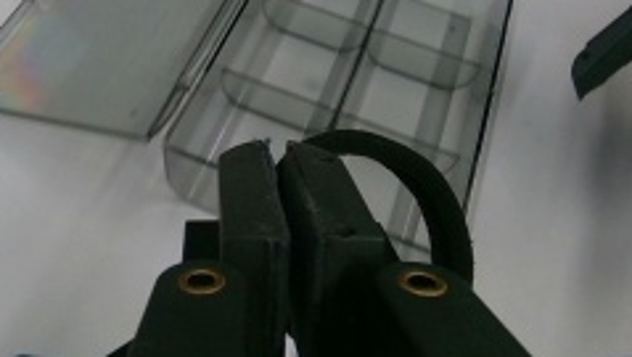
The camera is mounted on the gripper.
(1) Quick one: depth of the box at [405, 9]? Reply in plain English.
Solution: The distance from the camera to the box at [405, 9] is 347 mm.
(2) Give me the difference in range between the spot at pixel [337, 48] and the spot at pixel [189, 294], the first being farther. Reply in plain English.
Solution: With the spot at pixel [189, 294] set to zero depth, the spot at pixel [337, 48] sits at 251 mm.
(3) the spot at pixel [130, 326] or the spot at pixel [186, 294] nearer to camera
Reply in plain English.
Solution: Comparing the spot at pixel [130, 326] and the spot at pixel [186, 294], the smaller distance from the camera belongs to the spot at pixel [186, 294].
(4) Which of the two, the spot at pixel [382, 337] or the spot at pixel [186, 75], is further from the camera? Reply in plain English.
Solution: Depth comparison of the spot at pixel [382, 337] and the spot at pixel [186, 75]: the farther is the spot at pixel [186, 75].
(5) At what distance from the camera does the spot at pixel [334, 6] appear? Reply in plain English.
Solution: From the viewpoint of this photo, the spot at pixel [334, 6] is 339 mm away.
